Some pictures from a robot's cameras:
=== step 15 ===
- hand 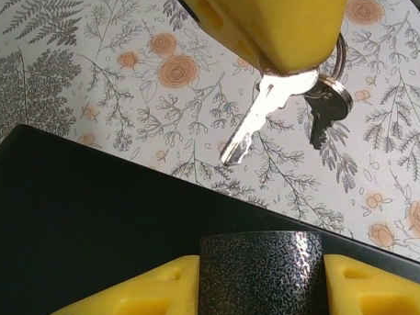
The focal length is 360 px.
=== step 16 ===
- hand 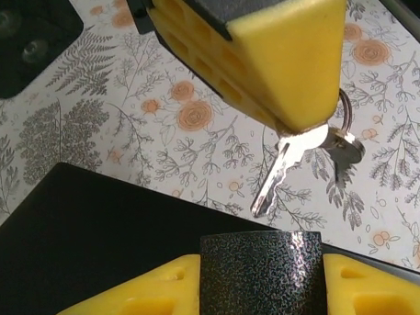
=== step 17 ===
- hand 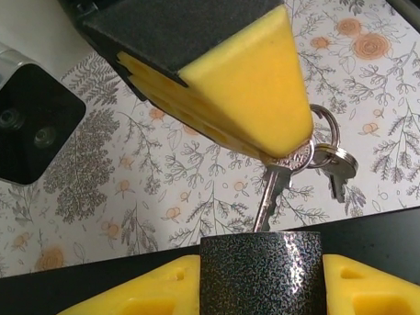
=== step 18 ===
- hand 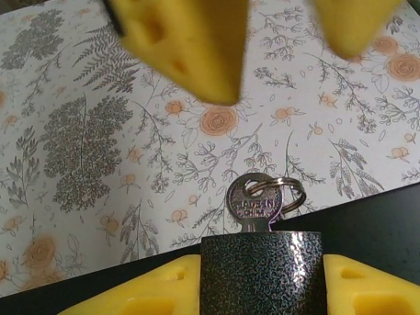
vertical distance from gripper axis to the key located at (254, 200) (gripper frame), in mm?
14 mm up.
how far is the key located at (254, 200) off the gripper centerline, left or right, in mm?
2 mm left.
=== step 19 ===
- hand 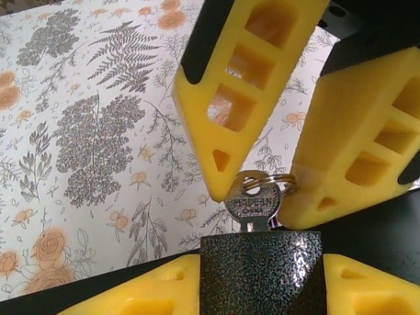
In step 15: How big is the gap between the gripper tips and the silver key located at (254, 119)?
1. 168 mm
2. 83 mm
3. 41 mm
3.
